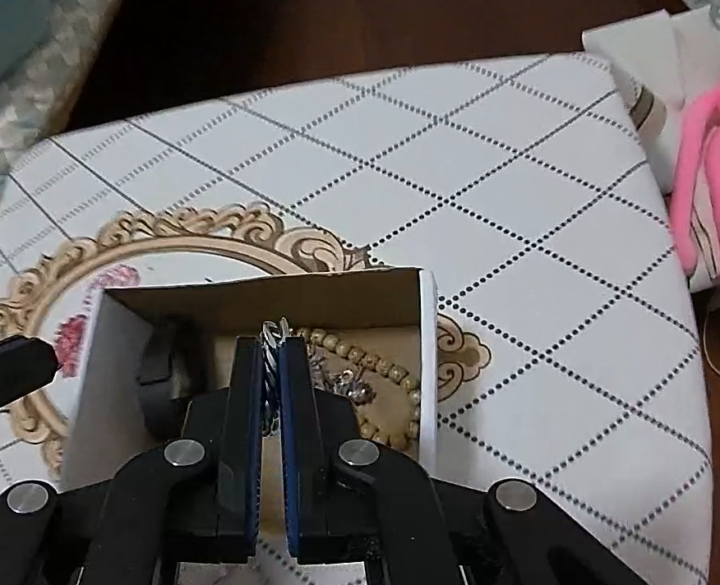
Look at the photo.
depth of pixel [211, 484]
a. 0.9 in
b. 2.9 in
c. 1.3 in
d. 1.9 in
b
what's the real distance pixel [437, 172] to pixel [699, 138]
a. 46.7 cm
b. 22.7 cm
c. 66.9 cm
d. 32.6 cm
a
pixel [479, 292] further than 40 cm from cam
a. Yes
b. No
b
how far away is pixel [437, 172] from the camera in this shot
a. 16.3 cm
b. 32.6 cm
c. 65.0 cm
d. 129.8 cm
b
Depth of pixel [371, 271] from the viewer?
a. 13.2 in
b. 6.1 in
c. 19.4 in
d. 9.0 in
d
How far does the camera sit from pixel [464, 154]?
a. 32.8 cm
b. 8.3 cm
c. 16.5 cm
a
